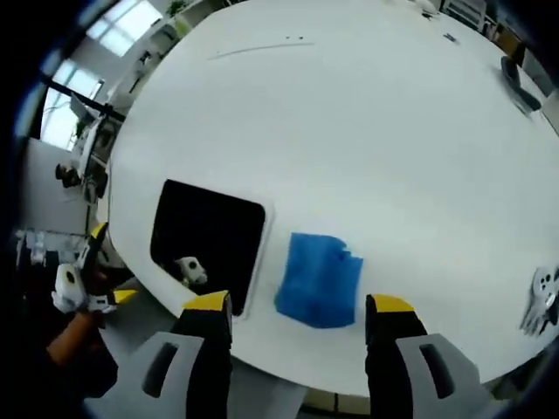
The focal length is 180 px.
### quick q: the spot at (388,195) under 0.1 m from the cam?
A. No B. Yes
A

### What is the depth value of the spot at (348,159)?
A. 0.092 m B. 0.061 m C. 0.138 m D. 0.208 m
D

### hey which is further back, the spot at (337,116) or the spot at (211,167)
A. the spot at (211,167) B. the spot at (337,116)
A

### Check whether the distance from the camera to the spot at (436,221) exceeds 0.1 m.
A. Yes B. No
A

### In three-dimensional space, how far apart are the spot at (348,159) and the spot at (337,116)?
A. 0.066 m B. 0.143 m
A

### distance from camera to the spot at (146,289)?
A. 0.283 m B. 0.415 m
A

